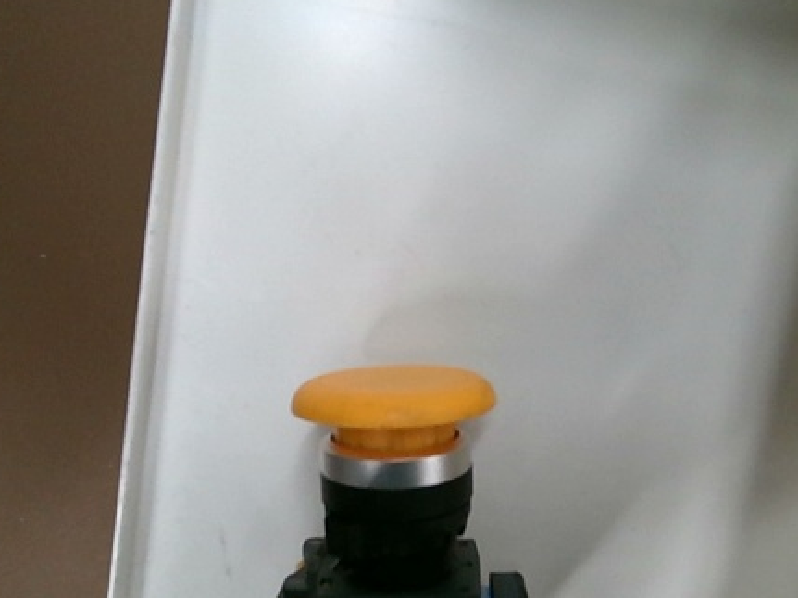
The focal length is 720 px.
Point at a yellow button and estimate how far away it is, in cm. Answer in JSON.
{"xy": [386, 410], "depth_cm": 13.1}
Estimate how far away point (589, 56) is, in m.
0.157
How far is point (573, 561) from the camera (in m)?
0.182
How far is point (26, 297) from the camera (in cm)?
37.6
